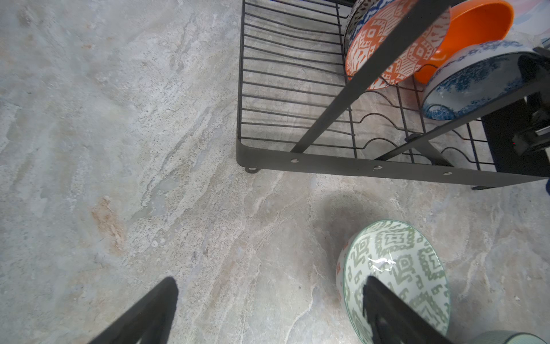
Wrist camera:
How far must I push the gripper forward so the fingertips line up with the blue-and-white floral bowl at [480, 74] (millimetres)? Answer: 252
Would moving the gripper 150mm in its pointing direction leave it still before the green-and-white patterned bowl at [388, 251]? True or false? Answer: False.
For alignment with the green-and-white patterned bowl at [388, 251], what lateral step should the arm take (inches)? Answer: right 5.5
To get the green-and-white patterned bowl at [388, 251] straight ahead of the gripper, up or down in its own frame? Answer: down
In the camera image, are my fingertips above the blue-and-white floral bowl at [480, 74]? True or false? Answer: False.
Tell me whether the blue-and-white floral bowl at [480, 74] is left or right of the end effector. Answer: right
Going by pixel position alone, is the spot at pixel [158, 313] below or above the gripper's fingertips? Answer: Below.
